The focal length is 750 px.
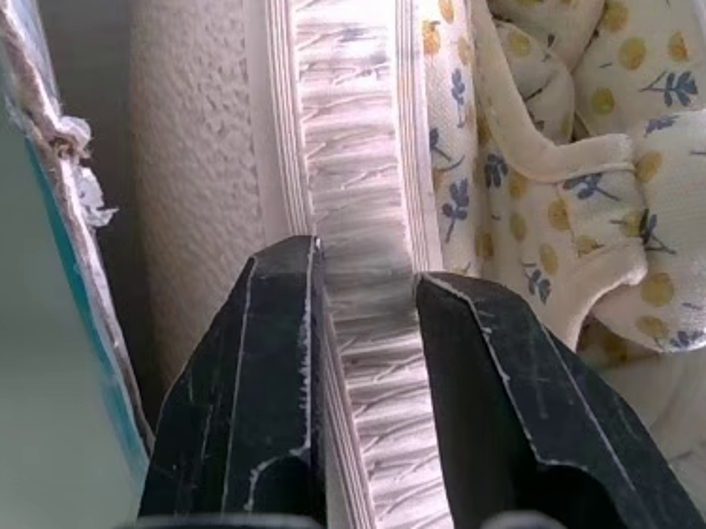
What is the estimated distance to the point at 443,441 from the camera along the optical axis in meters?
0.09

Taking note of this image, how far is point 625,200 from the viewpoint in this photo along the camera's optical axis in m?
0.12

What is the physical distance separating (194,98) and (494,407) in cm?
6.6

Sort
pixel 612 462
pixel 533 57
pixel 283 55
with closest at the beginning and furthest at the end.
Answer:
pixel 612 462 < pixel 283 55 < pixel 533 57

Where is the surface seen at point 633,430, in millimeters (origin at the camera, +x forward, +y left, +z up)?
(72, -26, -16)

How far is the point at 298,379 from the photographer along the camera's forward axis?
69 millimetres

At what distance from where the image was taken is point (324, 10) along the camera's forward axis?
3.96 inches

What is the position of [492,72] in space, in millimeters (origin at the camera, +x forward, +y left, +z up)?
(139, -26, 36)

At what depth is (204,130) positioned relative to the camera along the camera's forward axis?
0.360 ft

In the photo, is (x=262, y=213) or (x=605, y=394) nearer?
(x=605, y=394)

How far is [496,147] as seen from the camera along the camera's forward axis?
132 millimetres

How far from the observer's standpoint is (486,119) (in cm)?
13.5

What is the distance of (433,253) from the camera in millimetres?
114

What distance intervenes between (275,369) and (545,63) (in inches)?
4.04

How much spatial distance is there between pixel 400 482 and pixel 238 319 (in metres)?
0.04

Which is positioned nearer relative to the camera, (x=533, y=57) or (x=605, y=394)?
(x=605, y=394)

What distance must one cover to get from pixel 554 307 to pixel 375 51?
0.166ft

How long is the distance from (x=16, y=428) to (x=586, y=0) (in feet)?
0.45

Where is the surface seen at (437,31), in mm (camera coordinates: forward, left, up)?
(121, -14, 38)

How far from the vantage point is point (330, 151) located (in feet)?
0.34

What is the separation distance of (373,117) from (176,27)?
35 mm

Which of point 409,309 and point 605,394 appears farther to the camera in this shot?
point 409,309

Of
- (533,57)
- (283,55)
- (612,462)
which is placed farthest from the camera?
(533,57)
